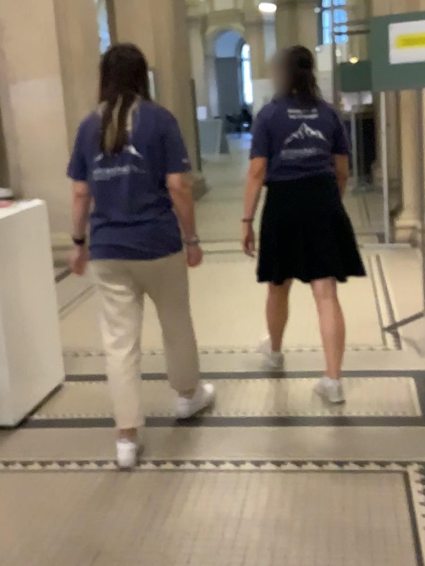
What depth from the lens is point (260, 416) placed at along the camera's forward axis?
368 centimetres

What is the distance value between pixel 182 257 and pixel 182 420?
0.80 meters

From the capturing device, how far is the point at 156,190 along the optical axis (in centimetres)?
320

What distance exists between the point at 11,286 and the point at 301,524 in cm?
173

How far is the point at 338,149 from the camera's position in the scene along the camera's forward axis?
3.84 meters

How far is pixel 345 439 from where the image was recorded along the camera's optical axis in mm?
3362

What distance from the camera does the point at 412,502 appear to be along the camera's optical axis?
283cm

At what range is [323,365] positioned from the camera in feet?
13.7

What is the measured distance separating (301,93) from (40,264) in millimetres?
1487

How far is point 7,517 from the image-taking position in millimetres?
2939

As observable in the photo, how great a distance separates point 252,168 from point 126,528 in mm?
1746

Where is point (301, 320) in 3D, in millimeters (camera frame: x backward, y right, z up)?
(-4936, 545, -228)

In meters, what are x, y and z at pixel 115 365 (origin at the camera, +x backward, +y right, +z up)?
(-3.29, -0.40, -0.33)

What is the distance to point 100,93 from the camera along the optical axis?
3264 mm

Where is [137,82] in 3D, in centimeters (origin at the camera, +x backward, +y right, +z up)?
(-319, -30, 81)

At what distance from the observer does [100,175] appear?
126 inches

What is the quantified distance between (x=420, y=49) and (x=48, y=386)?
2.60m
